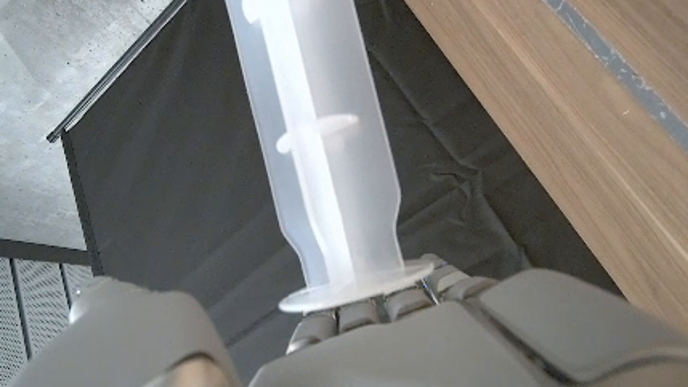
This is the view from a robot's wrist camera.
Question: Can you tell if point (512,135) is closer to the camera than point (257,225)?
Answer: Yes.

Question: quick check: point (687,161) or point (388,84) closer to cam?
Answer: Point (687,161).

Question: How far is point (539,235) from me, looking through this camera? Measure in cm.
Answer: 53.6 cm.

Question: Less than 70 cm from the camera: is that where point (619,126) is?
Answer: Yes.

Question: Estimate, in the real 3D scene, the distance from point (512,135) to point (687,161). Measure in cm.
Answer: 26.8 cm.

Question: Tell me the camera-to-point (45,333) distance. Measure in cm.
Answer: 120.2 cm.

